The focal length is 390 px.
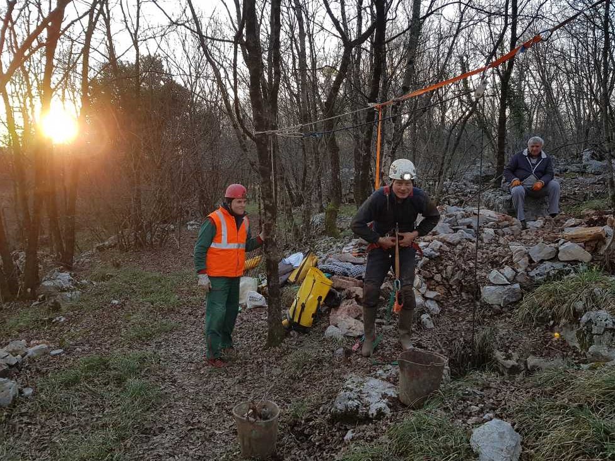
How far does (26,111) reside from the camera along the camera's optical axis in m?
9.86

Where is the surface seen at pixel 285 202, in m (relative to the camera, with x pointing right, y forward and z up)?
(-0.49, 8.55, 0.62)

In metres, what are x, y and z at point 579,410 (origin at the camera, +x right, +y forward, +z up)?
(1.62, 2.35, -1.07)

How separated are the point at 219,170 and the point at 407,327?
41.6 ft

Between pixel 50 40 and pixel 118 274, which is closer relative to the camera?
pixel 50 40

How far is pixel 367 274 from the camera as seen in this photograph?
3.96 m

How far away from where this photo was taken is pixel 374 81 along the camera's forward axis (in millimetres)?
7423

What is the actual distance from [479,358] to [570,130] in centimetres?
2220

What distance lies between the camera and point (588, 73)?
9099mm

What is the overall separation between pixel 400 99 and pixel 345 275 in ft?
8.77

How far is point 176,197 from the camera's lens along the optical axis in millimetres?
11226

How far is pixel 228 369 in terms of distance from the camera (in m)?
4.17

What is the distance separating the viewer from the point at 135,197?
10.4 meters

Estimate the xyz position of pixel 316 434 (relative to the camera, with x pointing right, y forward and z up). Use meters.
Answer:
(0.07, 3.00, -1.57)

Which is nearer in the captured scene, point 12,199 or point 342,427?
point 342,427

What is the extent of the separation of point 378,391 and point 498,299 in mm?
2322

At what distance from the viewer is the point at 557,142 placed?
20605mm

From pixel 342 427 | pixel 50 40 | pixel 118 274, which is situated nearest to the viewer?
pixel 342 427

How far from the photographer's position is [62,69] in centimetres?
862

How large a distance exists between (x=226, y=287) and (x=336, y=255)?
9.28ft

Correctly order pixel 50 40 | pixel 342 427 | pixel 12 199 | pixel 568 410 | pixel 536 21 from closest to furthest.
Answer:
pixel 568 410 < pixel 342 427 < pixel 50 40 < pixel 536 21 < pixel 12 199

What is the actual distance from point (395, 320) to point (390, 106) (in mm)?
4176

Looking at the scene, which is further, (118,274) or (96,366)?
(118,274)
